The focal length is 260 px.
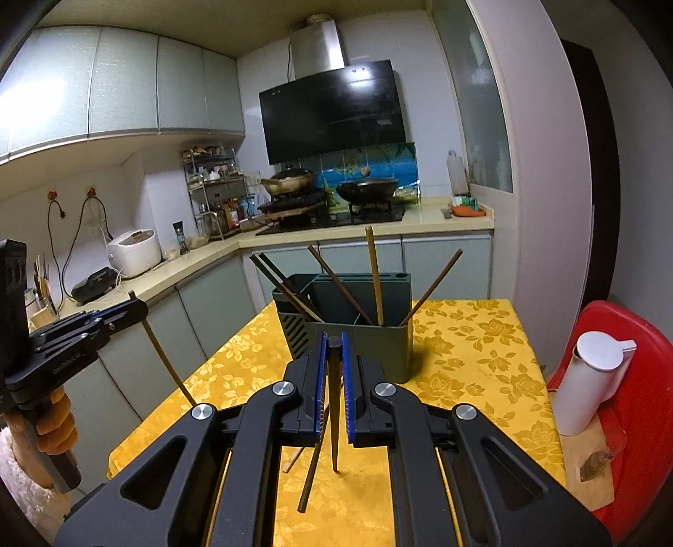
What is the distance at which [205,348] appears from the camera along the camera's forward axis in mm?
1015

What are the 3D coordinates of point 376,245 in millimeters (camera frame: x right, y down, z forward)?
(175, -127, 1054)

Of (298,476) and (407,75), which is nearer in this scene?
(298,476)

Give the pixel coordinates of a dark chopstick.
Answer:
[334, 420]

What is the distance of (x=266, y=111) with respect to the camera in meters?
1.345

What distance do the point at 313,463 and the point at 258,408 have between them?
0.283 meters

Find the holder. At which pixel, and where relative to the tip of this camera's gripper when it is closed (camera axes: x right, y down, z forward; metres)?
[361, 332], offset (0.039, 0.044, 0.236)

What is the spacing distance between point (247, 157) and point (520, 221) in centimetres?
170.1

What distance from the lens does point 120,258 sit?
0.907 m

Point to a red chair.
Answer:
(622, 404)

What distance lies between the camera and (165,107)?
908mm

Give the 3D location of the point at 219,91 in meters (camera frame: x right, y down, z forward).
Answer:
(-0.755, -1.224, 1.263)

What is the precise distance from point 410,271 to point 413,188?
2.101 ft

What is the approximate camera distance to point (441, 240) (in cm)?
96.5

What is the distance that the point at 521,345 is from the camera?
0.380 meters

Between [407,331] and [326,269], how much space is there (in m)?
0.150

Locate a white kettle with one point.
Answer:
(589, 383)

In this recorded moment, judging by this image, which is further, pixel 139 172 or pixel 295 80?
pixel 295 80

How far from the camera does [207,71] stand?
3.657ft

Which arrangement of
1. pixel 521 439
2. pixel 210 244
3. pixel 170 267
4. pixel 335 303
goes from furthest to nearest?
1. pixel 210 244
2. pixel 170 267
3. pixel 335 303
4. pixel 521 439

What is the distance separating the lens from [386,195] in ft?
3.948
